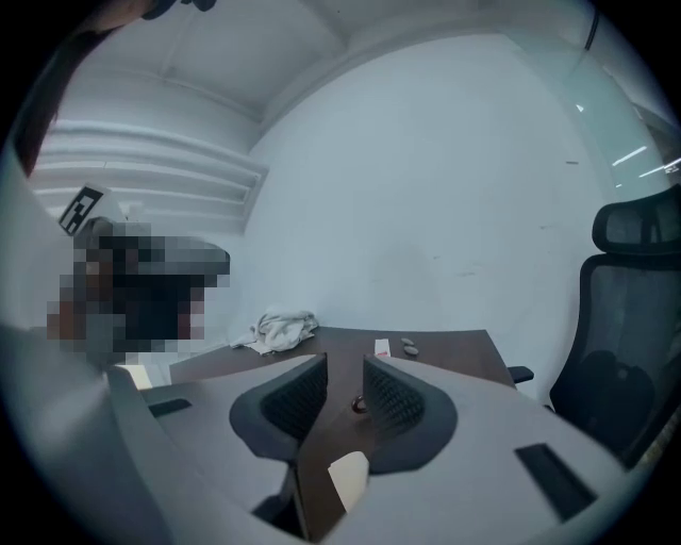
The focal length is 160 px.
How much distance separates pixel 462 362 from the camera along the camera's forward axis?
40.3cm

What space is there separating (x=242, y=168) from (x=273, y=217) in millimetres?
591

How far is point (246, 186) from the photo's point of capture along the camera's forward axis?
1.480 metres

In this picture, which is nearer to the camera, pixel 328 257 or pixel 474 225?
pixel 474 225

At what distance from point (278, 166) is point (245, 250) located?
93.4 centimetres

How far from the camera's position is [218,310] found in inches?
51.10

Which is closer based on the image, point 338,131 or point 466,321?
point 466,321

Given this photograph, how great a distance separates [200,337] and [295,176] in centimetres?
159.3

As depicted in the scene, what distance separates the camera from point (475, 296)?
572mm

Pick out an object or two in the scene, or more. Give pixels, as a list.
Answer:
- distant cup (360, 402)
- pale card (348, 475)

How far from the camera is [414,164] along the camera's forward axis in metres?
0.665

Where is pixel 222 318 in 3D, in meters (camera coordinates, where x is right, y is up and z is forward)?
(-1.148, -0.428, 1.313)

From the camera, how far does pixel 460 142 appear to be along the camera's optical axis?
1.757 ft

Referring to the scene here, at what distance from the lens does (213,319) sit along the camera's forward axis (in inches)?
48.54

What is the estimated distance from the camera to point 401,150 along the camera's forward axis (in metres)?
0.690

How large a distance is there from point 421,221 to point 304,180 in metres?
0.865

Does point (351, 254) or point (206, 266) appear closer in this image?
point (206, 266)

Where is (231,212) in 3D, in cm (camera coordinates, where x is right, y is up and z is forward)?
(-126.7, 70.7, 156.1)
